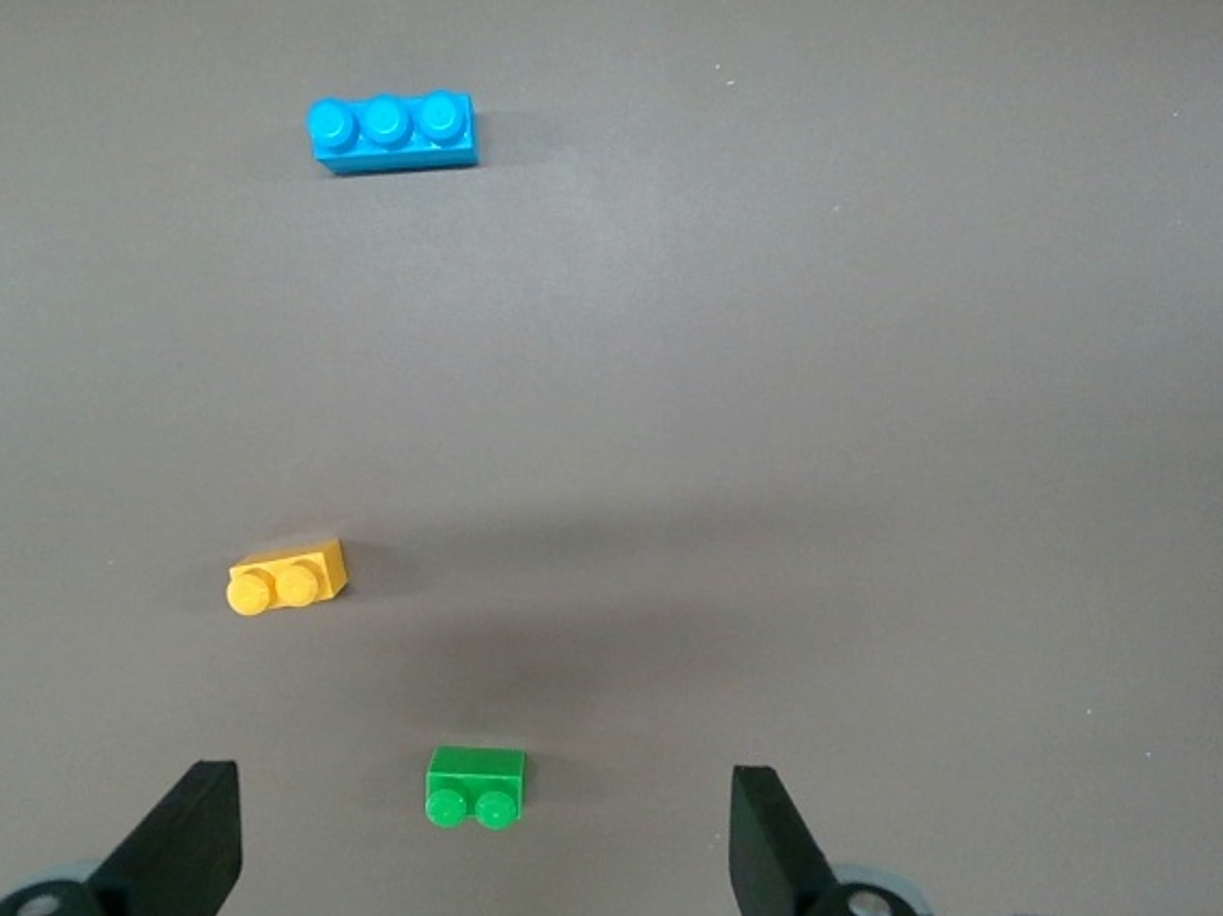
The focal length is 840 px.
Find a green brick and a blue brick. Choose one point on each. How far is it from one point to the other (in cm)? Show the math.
Green brick: at (471, 781), depth ~ 54.1 cm
Blue brick: at (385, 132), depth ~ 48.0 cm
Offset across the image ~ 40.1 cm
Depth offset = 54.1 - 48.0 = 6.1 cm
Distance = sqrt(offset across the image**2 + depth offset**2) = sqrt(40.1**2 + 6.1**2) = 40.6 cm
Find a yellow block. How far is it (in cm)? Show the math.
Location: (299, 577)
Opposite edges: (225, 591), (345, 567)
Size in the image = sqrt((345 - 225)**2 + (591 - 567)**2) = 122 px
Real size ~ 7.5 cm
Depth = focal length * real size / size in the image = 840 * 7.5 / 122 = 51.6 cm
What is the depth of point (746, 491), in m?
0.550
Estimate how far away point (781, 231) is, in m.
0.526
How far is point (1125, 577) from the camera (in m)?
0.553
